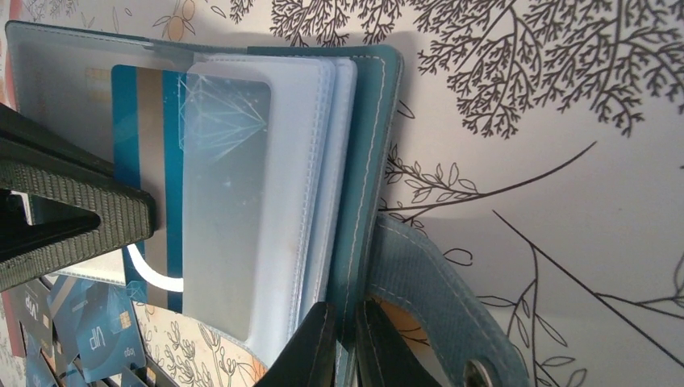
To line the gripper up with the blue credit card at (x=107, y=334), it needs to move 5.6 in left.
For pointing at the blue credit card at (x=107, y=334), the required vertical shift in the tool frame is down.
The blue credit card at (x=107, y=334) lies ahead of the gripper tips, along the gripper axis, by 2.8 in.
